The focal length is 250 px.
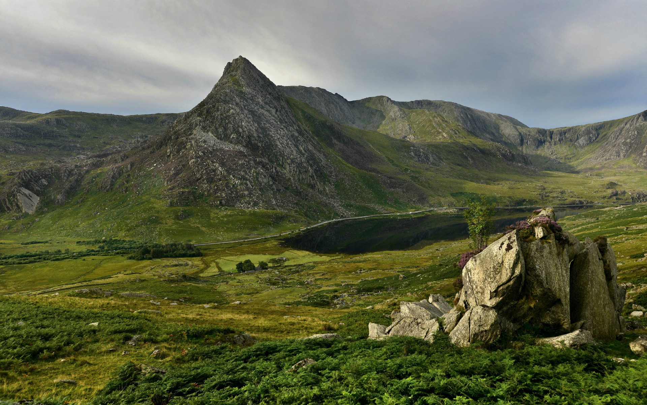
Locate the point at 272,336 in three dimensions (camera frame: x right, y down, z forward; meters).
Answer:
(-5.60, 14.64, 27.64)

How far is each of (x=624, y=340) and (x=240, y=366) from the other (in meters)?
27.9

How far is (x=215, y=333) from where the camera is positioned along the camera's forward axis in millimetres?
26188

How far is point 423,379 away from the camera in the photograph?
12312 millimetres

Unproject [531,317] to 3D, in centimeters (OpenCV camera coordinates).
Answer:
(1622, 896, 1973)

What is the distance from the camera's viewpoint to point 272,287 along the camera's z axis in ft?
246

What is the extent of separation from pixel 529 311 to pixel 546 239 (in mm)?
5923

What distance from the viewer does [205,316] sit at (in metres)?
34.8

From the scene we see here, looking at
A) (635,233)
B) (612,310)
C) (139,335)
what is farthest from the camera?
(635,233)

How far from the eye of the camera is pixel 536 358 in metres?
14.2

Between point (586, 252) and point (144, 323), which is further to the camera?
point (144, 323)

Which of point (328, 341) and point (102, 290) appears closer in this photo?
point (328, 341)

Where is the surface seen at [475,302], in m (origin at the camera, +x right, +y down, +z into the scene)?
(13.14, 8.62, 21.94)

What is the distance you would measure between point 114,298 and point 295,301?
32580 mm

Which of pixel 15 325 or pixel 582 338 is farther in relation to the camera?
pixel 15 325

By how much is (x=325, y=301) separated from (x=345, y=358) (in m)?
38.9

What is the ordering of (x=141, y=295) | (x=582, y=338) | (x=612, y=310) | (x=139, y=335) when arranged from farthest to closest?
(x=141, y=295)
(x=139, y=335)
(x=612, y=310)
(x=582, y=338)

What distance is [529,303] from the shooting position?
64.3 ft

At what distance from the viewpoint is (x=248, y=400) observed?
41.4 ft

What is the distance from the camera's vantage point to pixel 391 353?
58.0 feet

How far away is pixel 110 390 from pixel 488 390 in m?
20.6

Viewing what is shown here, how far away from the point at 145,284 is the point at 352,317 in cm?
6771

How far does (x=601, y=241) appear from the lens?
78.4ft
